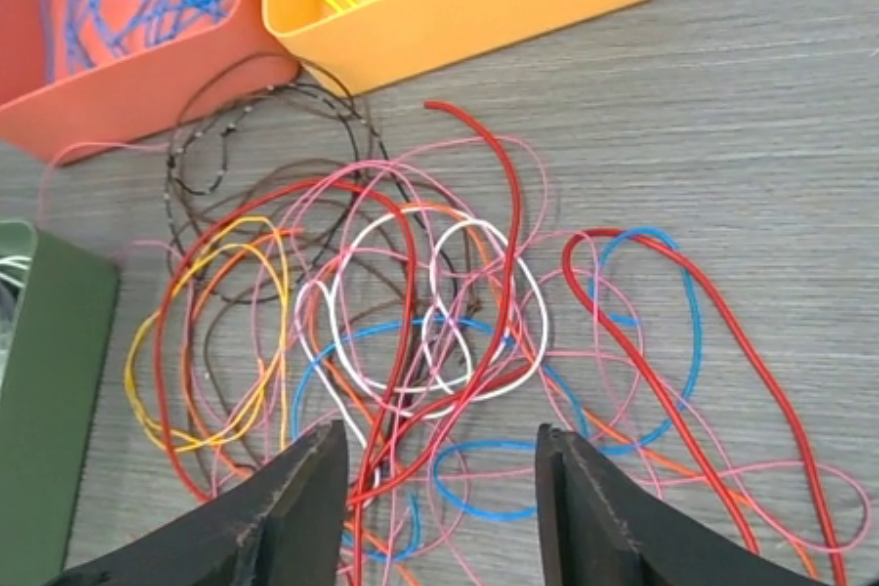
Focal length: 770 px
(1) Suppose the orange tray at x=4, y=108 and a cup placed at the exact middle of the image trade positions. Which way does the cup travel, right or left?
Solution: left
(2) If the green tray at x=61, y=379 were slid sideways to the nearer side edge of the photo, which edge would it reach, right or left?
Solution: left
